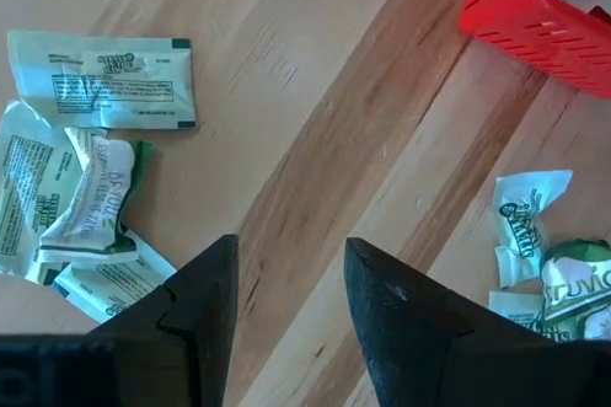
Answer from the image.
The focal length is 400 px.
If I want the fingers aimed exactly at the red basket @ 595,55, how do I shift them without going forward? Use meters. -> 0.117 m right / 0.052 m up
hmm, the green-labelled packet @ 584,276... left of my hand or right? -> Right
what's the forward distance to the green-labelled packet @ 584,276 from the fingertips along the gripper's pointing direction
Use meters. -> Roughly 0.073 m
In gripper-forward terms, how far away is the red basket from the tips? Use meters. -> Roughly 0.062 m
